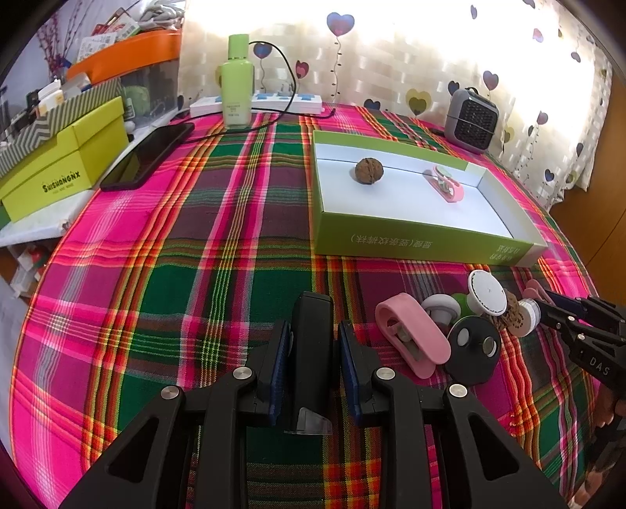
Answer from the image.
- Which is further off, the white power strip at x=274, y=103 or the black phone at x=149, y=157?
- the white power strip
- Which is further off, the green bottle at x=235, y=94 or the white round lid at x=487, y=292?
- the green bottle
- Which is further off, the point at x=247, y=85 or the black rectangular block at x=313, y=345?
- the point at x=247, y=85
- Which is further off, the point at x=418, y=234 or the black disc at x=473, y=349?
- the point at x=418, y=234
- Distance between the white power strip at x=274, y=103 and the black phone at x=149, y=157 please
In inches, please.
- 9.6 in
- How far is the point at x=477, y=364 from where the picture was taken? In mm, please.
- 108 mm
